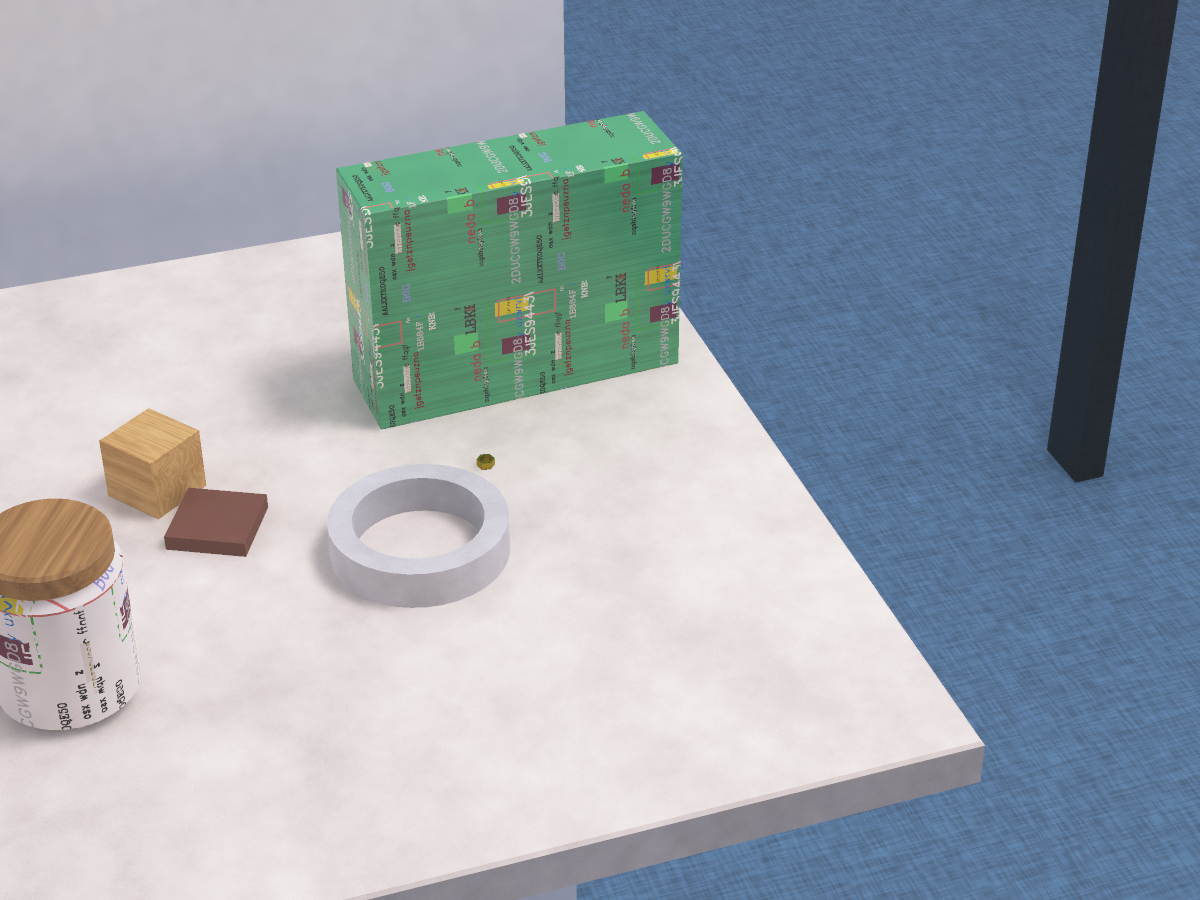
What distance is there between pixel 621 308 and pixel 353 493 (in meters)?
0.224

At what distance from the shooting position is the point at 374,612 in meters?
1.248

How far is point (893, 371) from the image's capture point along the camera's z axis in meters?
3.105

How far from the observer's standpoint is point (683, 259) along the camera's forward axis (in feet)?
11.004

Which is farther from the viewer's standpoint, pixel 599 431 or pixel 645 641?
pixel 599 431

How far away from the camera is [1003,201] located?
349.3 cm

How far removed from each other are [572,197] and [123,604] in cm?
38.0

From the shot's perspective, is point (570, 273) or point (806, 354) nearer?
point (570, 273)

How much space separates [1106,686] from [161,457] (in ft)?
5.074

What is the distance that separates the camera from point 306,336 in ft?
4.854

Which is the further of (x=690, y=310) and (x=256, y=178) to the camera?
(x=690, y=310)

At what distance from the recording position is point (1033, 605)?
2.691m

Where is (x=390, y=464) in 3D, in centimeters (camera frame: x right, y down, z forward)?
(-12.8, 0.9, 136.2)

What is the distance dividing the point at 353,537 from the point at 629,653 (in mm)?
173

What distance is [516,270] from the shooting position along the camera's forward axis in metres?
1.363

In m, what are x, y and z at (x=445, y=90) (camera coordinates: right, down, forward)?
(-0.116, -0.270, 1.679)

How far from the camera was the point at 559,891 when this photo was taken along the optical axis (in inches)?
87.32
